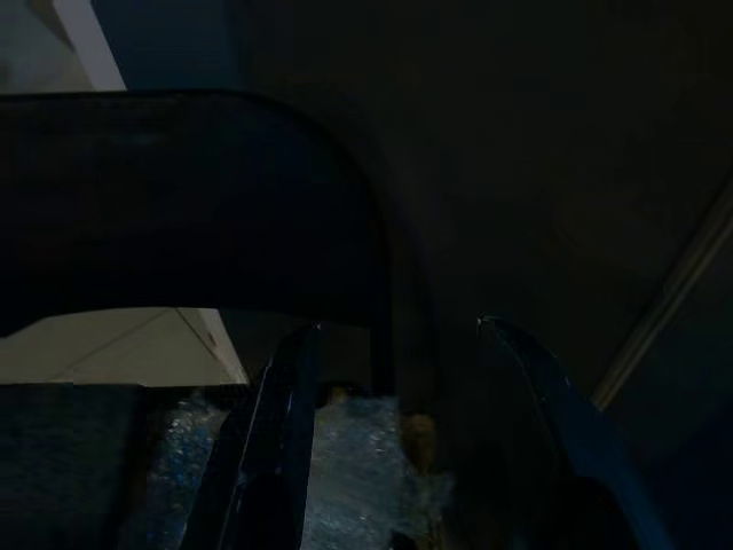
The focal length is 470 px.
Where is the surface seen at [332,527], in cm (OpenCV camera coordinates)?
(-2.1, 15.9, 28.2)

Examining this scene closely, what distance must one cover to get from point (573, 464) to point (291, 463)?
4.2 cm

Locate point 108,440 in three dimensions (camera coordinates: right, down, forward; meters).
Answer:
(-0.175, 0.118, 0.315)

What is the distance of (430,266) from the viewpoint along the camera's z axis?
38.1 cm

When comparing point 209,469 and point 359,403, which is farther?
point 359,403

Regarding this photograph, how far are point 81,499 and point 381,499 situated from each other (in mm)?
189

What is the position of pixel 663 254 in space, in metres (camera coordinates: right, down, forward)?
(0.138, -0.005, 0.216)

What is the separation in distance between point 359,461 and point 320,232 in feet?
0.551

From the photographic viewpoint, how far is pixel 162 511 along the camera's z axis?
0.297 meters

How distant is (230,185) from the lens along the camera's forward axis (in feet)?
1.172

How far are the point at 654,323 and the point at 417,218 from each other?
172 mm

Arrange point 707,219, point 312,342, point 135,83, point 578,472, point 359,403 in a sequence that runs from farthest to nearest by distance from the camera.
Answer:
point 135,83
point 359,403
point 707,219
point 312,342
point 578,472

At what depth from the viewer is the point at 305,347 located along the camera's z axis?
96 mm

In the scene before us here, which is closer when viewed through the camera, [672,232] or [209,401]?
[672,232]

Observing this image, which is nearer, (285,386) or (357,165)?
(285,386)

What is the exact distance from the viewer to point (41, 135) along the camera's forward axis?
14.03 inches

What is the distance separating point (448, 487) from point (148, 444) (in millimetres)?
202

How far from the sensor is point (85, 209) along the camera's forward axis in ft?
1.213

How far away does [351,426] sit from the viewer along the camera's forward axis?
0.981ft

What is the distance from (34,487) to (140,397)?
76mm

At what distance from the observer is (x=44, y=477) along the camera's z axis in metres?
0.297

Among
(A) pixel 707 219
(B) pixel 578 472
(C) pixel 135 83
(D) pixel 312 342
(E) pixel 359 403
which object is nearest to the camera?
(B) pixel 578 472

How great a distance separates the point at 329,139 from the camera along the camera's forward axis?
35.5cm
